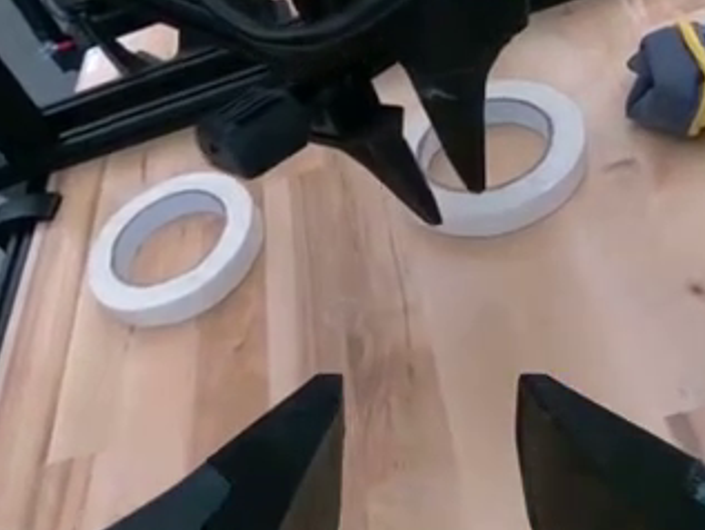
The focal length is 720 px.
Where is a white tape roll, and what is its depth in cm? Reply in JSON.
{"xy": [205, 192], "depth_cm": 47.2}
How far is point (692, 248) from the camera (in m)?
0.353
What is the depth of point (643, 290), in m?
0.346
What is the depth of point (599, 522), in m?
0.076
